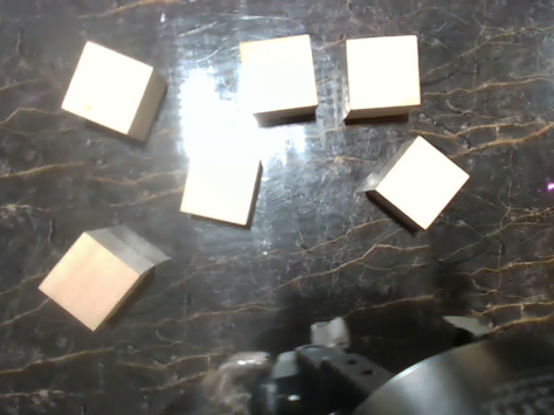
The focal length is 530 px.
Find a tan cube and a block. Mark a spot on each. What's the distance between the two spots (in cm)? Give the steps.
Tan cube: pixel (382, 57), depth ≈ 37.5 cm
Block: pixel (118, 87), depth ≈ 36.5 cm
Offset across the image ≈ 18.5 cm
Depth offset = 37.5 - 36.5 = 1.0 cm
Total distance = sqrt(offset across the image^2 + depth offset^2) = sqrt(18.5^2 + 1.0^2) = 18.5 cm
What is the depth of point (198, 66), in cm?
41.6
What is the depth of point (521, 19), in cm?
43.0
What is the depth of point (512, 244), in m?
0.43
